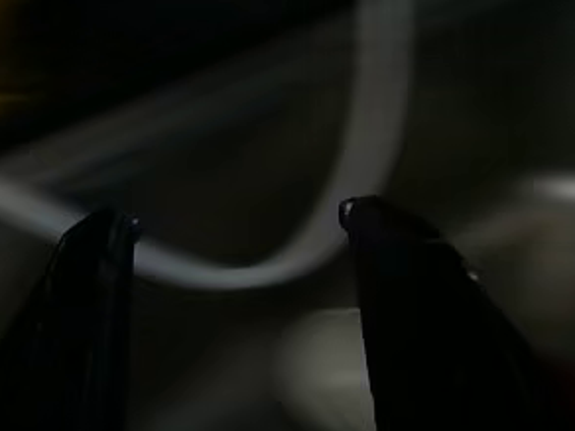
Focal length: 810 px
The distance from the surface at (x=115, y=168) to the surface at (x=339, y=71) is 5.5 inches.
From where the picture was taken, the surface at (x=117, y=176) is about 14.4 inches away.
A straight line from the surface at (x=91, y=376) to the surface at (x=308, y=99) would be 14.3 inches long.
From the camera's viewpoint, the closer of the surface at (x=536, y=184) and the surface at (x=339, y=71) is the surface at (x=339, y=71).
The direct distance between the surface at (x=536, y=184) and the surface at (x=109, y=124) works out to 13.2 inches.
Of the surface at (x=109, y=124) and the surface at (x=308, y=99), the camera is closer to the surface at (x=109, y=124).
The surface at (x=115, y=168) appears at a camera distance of 14.4 inches.
